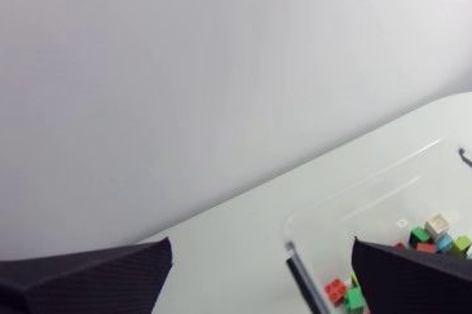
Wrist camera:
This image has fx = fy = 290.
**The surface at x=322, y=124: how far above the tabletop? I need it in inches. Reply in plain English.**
It's 2.6 inches up.

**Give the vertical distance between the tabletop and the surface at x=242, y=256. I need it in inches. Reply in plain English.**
Its height is 0.0 inches.

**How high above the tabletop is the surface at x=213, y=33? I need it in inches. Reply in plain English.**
Its height is 13.4 inches.

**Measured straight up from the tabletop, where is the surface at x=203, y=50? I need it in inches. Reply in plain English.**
Its height is 12.5 inches.

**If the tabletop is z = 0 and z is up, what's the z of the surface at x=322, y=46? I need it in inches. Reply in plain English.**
It's 9.6 inches up.

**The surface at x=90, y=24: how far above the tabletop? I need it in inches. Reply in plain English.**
Its height is 17.6 inches.

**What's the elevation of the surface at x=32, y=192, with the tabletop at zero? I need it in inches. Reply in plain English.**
It's 9.0 inches up.

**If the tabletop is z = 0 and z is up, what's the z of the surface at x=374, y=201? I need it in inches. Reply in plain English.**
Its height is 5.3 inches.

